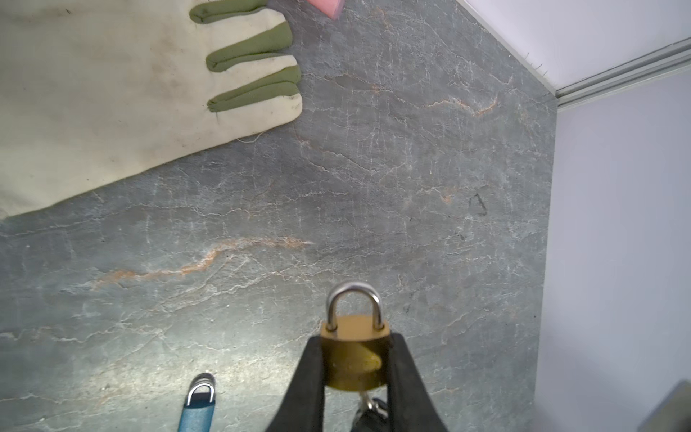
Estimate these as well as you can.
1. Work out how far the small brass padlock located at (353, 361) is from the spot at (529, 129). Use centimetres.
About 57.9 cm, straight-line.
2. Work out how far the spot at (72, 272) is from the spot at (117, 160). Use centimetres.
About 8.5 cm, straight-line.
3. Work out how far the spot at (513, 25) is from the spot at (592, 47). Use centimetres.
About 16.9 cm, straight-line.
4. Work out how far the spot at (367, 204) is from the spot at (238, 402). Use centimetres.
About 23.0 cm, straight-line.
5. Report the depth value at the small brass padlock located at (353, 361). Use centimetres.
I'd say 7.7 cm.
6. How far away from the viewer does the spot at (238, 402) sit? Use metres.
About 0.230 m.
